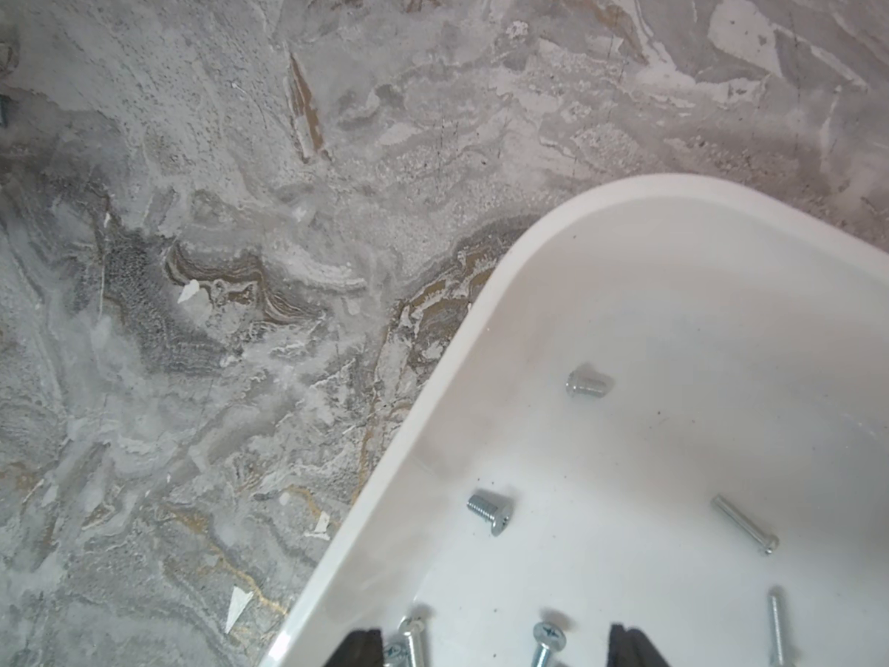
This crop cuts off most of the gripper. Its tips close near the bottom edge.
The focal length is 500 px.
From the hand's current position, the screw at (781, 663) is to the right.
The gripper's remaining advance to be level with the screw at (781, 663) is 5 cm.
Seen from the hand camera, aiming at the screw at (781, 663) calls for a shift down.
